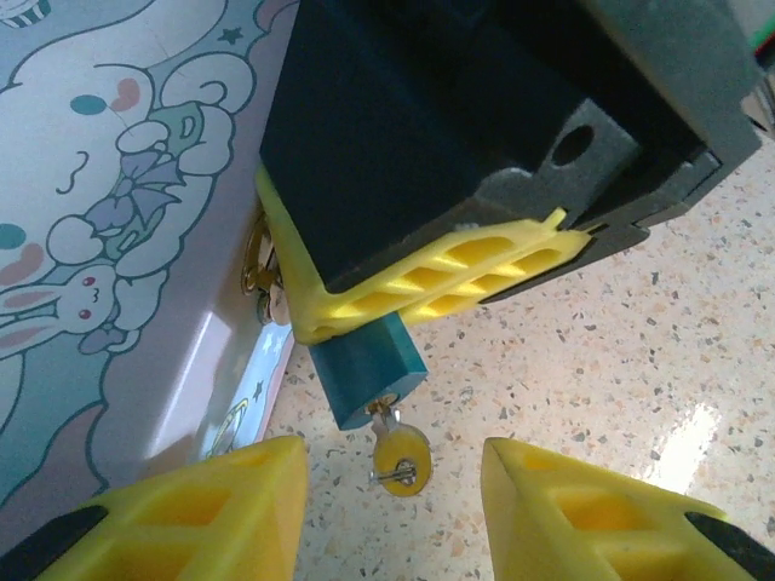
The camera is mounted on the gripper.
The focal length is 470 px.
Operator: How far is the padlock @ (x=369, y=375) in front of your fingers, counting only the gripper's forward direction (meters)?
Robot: 0.011 meters
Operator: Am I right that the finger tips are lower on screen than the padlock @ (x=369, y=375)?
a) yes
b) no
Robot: a)
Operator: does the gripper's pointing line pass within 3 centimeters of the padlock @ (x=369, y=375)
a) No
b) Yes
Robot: b)
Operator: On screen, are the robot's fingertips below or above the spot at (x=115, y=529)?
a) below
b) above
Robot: b)
